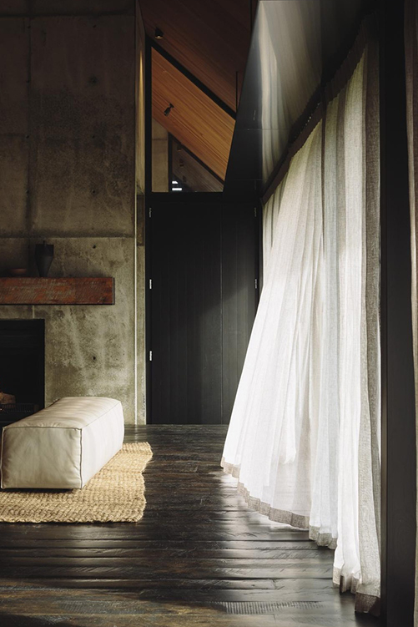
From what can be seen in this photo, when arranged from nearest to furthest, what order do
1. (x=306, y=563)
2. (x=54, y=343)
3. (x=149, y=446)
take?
(x=306, y=563) → (x=149, y=446) → (x=54, y=343)

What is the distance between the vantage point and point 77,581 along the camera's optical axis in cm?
257

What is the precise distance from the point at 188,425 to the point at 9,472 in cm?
319

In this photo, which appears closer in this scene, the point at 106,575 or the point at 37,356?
the point at 106,575

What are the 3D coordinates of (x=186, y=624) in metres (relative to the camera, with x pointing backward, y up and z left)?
(-2.20, -1.07, 0.08)

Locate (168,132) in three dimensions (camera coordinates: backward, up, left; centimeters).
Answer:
(-812, 228, 50)

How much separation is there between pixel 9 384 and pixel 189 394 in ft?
6.47

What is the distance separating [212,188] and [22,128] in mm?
2220

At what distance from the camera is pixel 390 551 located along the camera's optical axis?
2.22m

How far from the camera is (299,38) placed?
114 inches

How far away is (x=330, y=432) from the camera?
3.12 metres

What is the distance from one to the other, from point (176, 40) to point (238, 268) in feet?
8.23

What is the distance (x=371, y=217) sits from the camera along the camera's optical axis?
2.49 metres

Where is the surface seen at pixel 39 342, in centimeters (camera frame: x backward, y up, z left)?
(-673, -31, 178)

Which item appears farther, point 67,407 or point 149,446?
point 149,446

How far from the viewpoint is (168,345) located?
23.2 feet

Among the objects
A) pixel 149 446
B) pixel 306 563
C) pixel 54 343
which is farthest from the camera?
pixel 54 343

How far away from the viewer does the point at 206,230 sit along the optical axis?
7115mm

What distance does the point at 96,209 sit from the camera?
6667 millimetres

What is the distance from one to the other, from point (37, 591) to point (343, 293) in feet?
5.86

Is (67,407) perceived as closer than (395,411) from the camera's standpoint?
No

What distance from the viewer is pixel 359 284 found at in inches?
108

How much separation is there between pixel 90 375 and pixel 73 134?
250 centimetres
